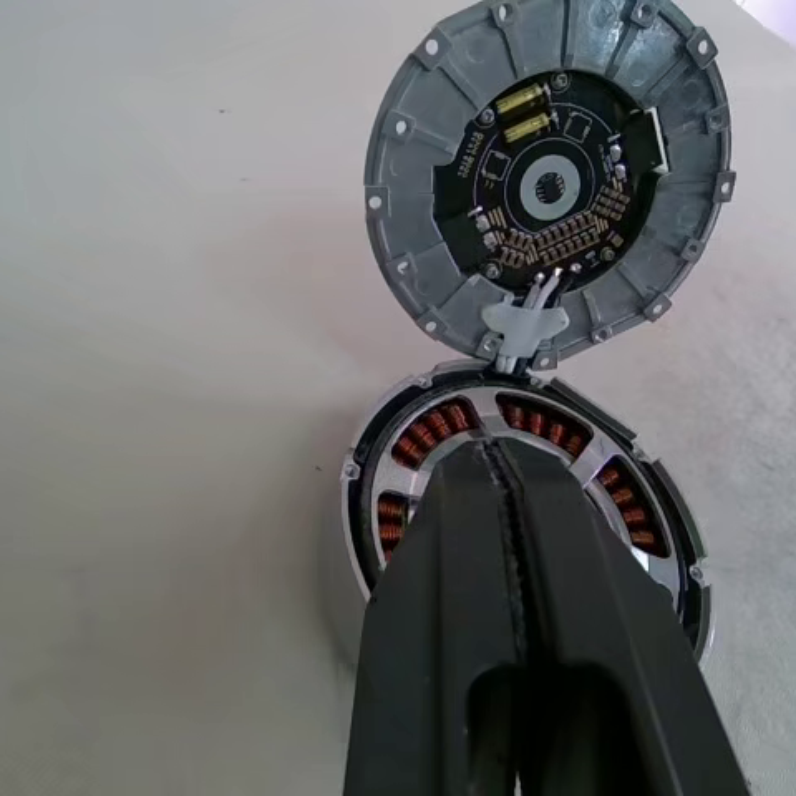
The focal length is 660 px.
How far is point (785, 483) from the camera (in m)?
0.219
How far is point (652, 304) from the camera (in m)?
0.146
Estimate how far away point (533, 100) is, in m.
0.127
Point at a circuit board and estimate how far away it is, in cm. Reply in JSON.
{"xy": [548, 183], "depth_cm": 13.7}
